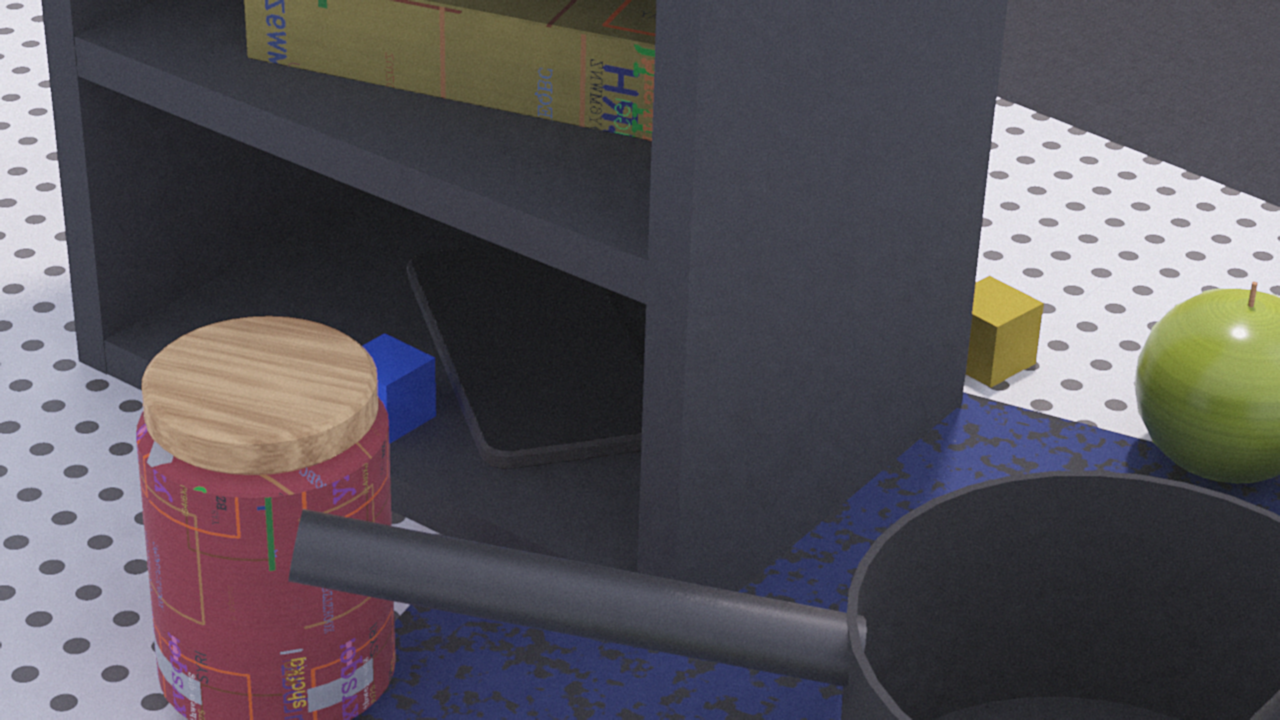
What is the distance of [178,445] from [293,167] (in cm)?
32.0

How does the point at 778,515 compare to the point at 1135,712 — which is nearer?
the point at 1135,712

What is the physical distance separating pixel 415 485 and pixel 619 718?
5.41 inches

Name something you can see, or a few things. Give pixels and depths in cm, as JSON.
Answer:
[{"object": "jar", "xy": [235, 516], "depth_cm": 80.3}]

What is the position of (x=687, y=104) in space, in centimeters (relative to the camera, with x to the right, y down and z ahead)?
(1.5, -8.0, 79.7)

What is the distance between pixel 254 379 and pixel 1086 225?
0.493 metres

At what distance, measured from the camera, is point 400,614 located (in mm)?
920

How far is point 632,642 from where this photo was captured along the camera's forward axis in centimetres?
76.4

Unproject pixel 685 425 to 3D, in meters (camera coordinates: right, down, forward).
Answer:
(0.015, 0.022, 0.860)

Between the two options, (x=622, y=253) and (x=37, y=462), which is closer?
(x=622, y=253)

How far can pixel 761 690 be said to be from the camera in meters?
0.889

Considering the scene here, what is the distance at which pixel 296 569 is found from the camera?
2.465 ft

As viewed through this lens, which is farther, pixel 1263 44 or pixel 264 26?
pixel 1263 44

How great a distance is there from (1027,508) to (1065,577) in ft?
0.109

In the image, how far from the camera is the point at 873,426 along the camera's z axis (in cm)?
98.4

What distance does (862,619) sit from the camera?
77.2 cm

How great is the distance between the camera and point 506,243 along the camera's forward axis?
2.865 feet

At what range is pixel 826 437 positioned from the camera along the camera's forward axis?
953mm
